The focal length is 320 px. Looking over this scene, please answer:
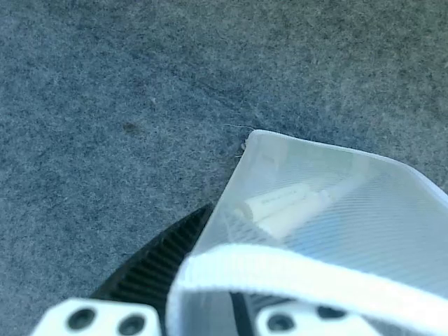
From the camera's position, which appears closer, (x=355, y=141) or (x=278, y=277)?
(x=278, y=277)

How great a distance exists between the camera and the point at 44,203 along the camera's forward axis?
0.234 m

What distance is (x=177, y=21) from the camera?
22.9cm

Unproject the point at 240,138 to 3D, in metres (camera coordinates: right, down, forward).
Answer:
(0.012, -0.025, 0.231)

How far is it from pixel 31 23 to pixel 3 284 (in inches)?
7.64

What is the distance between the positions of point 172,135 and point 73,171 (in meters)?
0.078

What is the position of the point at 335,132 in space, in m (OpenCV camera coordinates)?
(0.081, -0.029, 0.231)

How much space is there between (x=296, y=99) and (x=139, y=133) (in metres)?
0.118

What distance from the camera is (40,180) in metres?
0.233

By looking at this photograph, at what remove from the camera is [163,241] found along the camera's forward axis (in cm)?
10.5

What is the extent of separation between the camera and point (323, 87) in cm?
23.0

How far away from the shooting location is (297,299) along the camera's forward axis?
0.079 meters

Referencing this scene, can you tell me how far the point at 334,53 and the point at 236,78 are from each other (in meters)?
0.073

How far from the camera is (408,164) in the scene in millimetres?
230

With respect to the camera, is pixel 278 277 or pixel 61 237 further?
pixel 61 237

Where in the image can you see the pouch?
(336, 216)

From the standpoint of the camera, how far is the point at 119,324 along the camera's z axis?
0.069 metres
